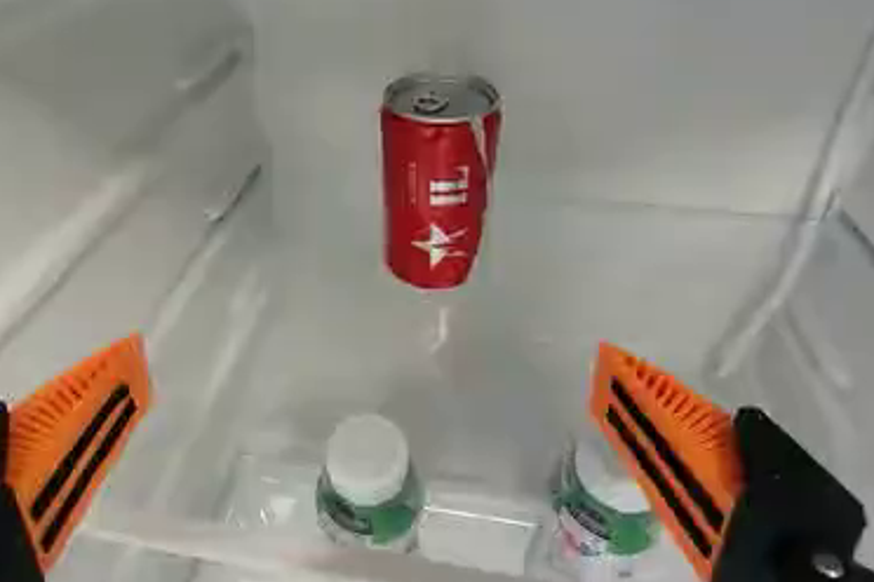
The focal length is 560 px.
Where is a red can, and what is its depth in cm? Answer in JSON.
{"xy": [440, 123], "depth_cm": 24.8}
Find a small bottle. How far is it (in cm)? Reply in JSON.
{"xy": [602, 529], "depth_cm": 26.5}
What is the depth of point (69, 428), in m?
0.133
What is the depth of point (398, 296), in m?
0.462
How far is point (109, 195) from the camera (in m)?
0.249
